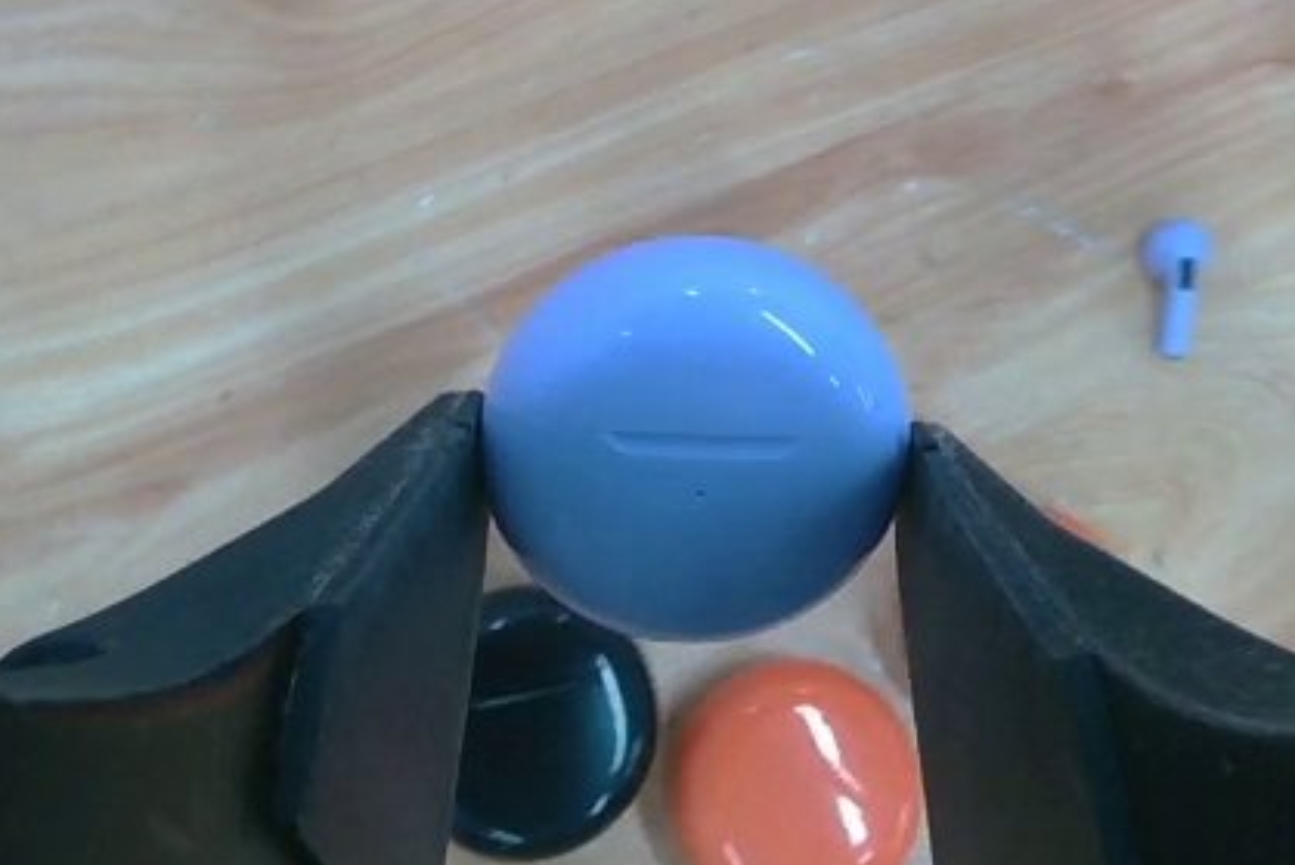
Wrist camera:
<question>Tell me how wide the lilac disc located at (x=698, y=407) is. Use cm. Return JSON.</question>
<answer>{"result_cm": 4.6}</answer>
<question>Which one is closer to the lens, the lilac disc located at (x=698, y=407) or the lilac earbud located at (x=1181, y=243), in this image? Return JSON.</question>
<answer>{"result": "lilac disc"}</answer>
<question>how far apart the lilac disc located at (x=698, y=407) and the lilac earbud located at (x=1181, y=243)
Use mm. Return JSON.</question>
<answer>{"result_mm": 195}</answer>
